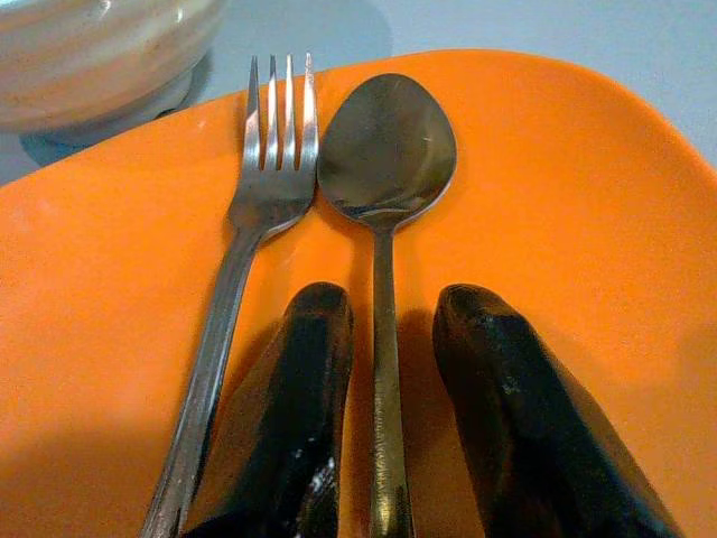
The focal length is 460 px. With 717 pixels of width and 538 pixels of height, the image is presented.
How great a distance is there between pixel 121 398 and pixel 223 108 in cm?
9.2

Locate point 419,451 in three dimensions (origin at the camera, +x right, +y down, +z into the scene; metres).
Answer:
(0.011, 0.036, 0.087)

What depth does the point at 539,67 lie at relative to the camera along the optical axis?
131mm

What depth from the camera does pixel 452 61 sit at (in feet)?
0.45

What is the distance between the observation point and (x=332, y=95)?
14.4cm

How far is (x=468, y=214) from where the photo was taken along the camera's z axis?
0.12m

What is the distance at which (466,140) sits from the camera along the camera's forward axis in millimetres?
133

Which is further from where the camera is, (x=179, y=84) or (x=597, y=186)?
(x=179, y=84)

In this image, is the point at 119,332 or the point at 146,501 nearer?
the point at 146,501

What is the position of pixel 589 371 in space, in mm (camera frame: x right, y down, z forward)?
(49, 23, 97)

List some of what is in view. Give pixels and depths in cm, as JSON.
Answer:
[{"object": "orange plate", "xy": [582, 223], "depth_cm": 11.7}]

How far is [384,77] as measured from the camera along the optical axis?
0.443 feet

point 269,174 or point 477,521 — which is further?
point 269,174

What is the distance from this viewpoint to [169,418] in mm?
98

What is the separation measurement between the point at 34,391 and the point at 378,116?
11.1 centimetres

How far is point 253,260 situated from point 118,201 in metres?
0.05

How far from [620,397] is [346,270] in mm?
67

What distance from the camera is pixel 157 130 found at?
0.14 metres
